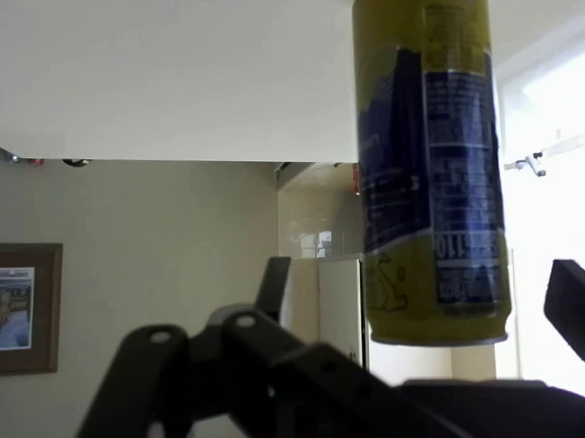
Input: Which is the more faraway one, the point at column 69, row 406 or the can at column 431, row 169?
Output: The point at column 69, row 406.
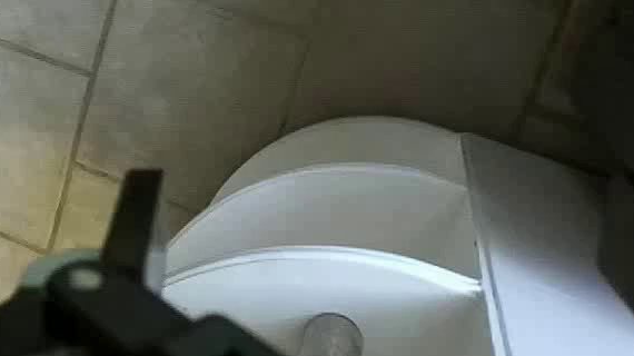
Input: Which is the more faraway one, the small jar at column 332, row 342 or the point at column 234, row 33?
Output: The point at column 234, row 33.
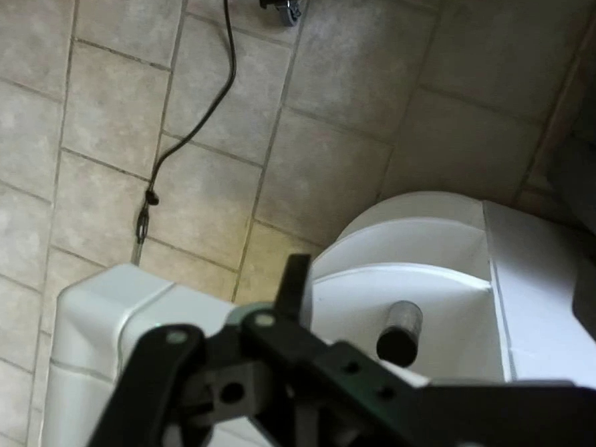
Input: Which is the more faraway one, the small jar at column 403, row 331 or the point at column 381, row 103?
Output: The point at column 381, row 103.
